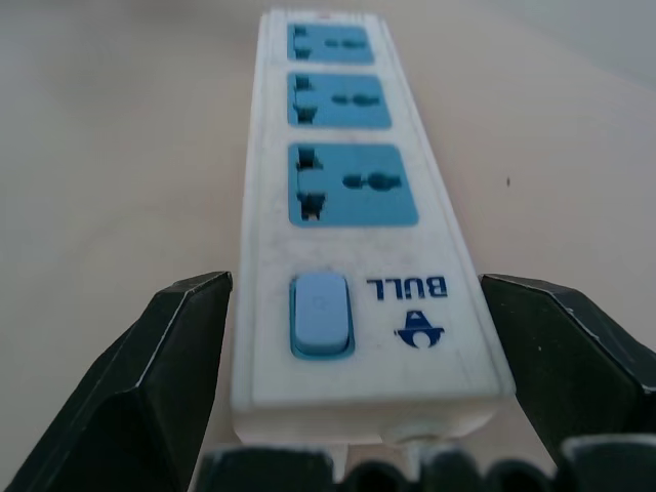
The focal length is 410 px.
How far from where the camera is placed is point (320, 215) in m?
0.102

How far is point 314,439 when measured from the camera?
83mm

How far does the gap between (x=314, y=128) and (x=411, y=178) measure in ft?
0.112

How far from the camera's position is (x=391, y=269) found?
0.092 metres

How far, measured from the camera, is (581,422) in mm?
64

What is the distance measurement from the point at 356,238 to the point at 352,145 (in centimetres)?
3.7

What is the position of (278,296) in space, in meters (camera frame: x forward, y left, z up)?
(0.087, 0.010, -0.011)

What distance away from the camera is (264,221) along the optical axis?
3.92 inches

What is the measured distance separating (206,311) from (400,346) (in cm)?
4.0

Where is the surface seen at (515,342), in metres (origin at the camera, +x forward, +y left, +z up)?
(0.082, -0.039, -0.020)

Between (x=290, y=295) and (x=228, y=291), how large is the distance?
22 millimetres

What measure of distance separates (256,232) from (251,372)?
0.115ft

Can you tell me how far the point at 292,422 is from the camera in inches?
3.02

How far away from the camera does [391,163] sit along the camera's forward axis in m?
0.116

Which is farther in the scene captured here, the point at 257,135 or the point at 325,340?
the point at 257,135

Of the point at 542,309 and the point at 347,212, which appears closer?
the point at 542,309

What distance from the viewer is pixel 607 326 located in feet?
0.218

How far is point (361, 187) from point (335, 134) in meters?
0.022

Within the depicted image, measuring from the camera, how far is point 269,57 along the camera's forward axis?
0.487 ft

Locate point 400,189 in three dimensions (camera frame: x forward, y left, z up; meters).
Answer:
(0.109, -0.021, 0.015)
